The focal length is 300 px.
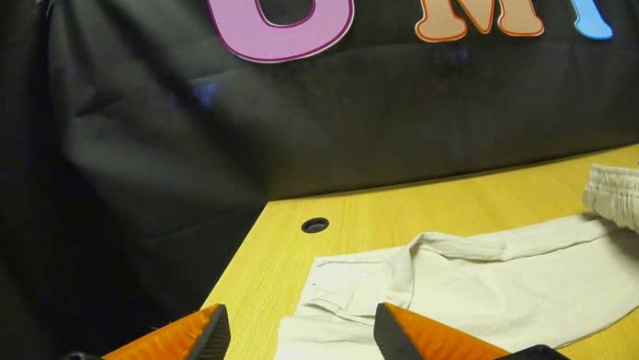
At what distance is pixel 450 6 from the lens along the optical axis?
0.419 metres

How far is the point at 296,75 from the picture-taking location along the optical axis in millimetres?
511

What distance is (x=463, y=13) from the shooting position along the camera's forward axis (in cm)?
42.6

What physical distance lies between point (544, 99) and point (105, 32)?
95.7cm

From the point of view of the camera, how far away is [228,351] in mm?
286

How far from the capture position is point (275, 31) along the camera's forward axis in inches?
18.50

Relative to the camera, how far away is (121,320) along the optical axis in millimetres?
566

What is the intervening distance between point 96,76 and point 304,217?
573mm

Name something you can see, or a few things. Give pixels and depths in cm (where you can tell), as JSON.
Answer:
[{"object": "black cloth wall", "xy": [357, 112], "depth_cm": 54.1}, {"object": "raised waist", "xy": [620, 195]}]

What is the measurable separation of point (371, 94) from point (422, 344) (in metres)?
0.498

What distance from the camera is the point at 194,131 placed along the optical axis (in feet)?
1.843

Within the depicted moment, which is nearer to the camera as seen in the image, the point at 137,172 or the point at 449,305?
the point at 449,305

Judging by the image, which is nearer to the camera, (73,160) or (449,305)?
(449,305)

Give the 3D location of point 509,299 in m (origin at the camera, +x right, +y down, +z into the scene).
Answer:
(0.219, 0.152, 0.258)

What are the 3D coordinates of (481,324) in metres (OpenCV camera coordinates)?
(0.173, 0.170, 0.240)

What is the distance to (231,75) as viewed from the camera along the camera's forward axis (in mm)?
513

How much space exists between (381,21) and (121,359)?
0.578 meters

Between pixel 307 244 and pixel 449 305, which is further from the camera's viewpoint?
pixel 307 244
